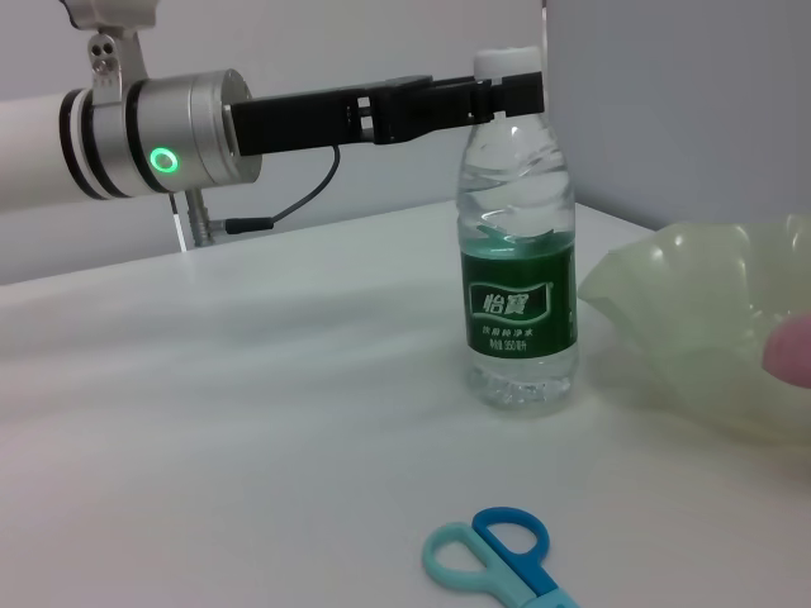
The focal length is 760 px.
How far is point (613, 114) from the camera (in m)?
0.714
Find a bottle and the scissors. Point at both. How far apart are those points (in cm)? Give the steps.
Bottle: pixel (516, 196), depth ≈ 37.2 cm
Scissors: pixel (513, 576), depth ≈ 29.1 cm
Gap across the image ≈ 15.6 cm
Depth gap = 37.2 - 29.1 = 8.1 cm
Straight-line distance = √(gap across the image² + depth gap²) = √(15.6² + 8.1²) = 17.6 cm
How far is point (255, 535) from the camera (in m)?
0.337
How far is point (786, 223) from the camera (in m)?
0.486
